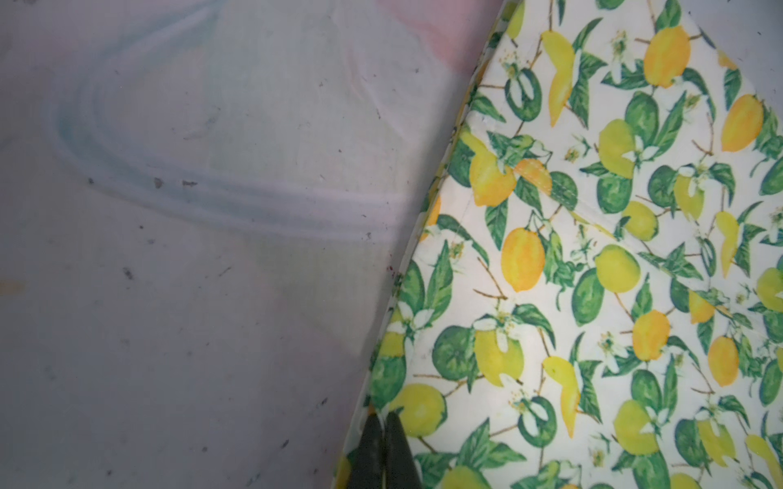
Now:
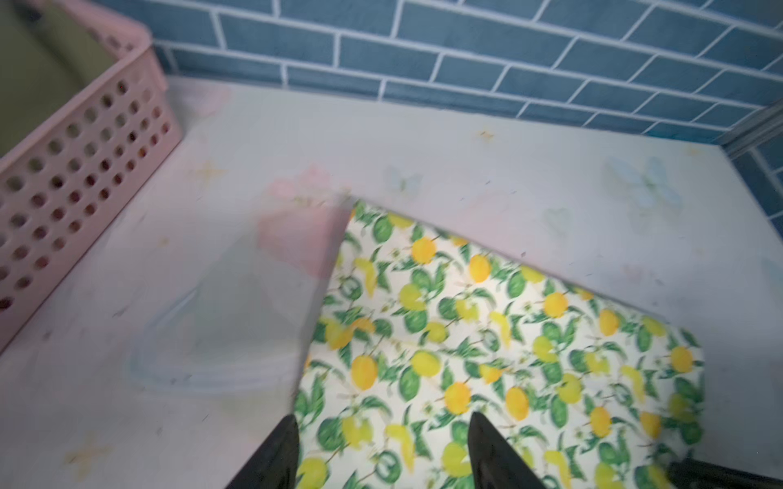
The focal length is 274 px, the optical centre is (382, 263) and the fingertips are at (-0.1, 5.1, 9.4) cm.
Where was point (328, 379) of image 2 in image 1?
[462, 257]
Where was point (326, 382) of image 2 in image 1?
[458, 261]
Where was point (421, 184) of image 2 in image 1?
out of view
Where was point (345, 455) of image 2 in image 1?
[476, 391]
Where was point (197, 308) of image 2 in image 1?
[208, 47]
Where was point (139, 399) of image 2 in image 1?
[83, 203]
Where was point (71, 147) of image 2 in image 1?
out of view
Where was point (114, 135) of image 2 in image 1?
out of view
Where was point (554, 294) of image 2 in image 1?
out of view
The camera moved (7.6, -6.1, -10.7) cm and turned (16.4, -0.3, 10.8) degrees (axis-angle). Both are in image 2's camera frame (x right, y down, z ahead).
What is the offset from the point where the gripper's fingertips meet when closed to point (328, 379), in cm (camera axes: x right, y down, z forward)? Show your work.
In image 1: (462, 257)
Lens distortion: small
Corrected for the turn = (462, 257) rotated by (-16.4, 0.3, -10.8) degrees = (471, 321)
Parallax in x = 471 - 328 = 143 px
Pixels from centre = 471 - 382 = 89 px
Depth = (focal length * move right - pixels from centre * move ahead) / parallax = (274 * 7.6 - 89 * (-10.7)) / 143 = (2082.4 - (-952.3)) / 143 = 3034.7 / 143 = 21.2 cm
Right of the camera: about -4.2 cm
Down from the camera: about 8.3 cm
Offset = (right, down, depth) - fingertips = (-4.2, 8.3, 21.2) - (-0.1, 5.1, 9.4) = (-4.1, 3.2, 11.8) cm
Between the fingers? no
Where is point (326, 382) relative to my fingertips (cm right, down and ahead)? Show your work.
In image 1: (458, 261)
Lens distortion: small
Corrected for the turn = (458, 261) rotated by (-16.4, 0.3, -10.8) degrees = (468, 326)
Parallax in x = 468 - 326 = 142 px
Pixels from centre = 468 - 382 = 86 px
Depth = (focal length * move right - pixels from centre * move ahead) / parallax = (274 * 7.6 - 86 * (-10.7)) / 142 = (2082.4 - (-920.2)) / 142 = 3002.6 / 142 = 21.1 cm
Right of the camera: about -4.3 cm
Down from the camera: about 8.5 cm
Offset = (right, down, depth) - fingertips = (-4.3, 8.5, 21.1) - (-0.1, 5.1, 9.4) = (-4.2, 3.4, 11.7) cm
Between the fingers? no
